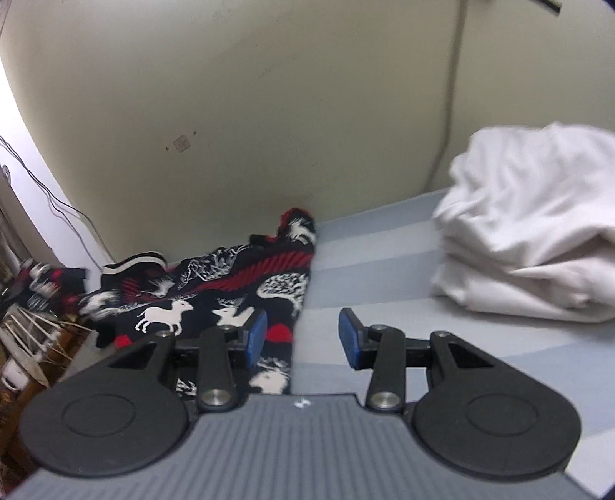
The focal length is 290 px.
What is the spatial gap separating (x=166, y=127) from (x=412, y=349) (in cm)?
57.2

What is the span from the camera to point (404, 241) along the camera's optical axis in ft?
0.899

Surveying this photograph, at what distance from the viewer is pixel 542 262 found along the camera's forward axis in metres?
0.123

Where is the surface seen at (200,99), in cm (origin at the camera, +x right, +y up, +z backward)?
(-19.8, 28.5, -42.9)

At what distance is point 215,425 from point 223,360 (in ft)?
0.089

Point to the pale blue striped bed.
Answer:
[384, 285]

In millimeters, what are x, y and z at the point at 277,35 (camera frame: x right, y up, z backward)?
(-53, 356, -352)

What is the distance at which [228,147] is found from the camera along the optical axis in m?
0.477

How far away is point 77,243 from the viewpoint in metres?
0.677

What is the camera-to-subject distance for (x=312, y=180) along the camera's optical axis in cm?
48.9

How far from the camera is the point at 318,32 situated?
341 mm

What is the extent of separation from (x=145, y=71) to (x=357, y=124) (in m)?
0.426

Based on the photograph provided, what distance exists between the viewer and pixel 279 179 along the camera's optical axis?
1.634 feet

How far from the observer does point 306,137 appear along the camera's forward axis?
447mm

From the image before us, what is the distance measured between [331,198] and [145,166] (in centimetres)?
41.4

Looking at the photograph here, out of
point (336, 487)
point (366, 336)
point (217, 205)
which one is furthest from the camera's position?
point (217, 205)

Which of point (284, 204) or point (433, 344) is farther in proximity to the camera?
point (284, 204)

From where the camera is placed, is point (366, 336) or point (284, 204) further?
point (284, 204)
